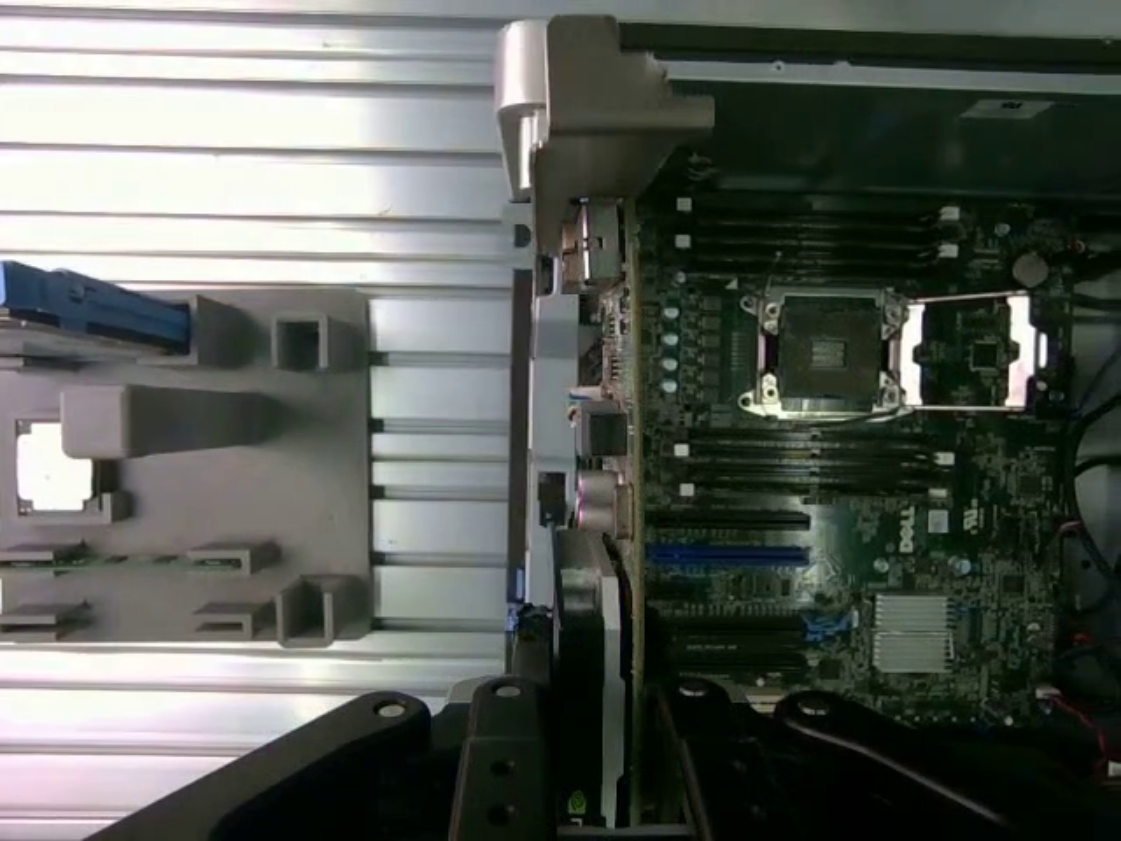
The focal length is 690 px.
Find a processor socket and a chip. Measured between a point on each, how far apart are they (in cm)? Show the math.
Processor socket: at (824, 351), depth ≈ 39.0 cm
Chip: at (53, 470), depth ≈ 38.7 cm
Offset across the image ≈ 44.3 cm
Depth offset = 39.0 - 38.7 = 0.3 cm
Straight-line distance = sqrt(offset across the image^2 + depth offset^2) = sqrt(44.3^2 + 0.3^2) = 44.3 cm
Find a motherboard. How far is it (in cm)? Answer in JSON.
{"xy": [911, 508], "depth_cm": 39.5}
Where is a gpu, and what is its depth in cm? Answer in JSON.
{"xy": [587, 650], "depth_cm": 12.1}
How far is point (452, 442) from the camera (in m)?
0.411
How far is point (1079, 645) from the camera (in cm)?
39.0
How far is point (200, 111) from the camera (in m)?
0.406
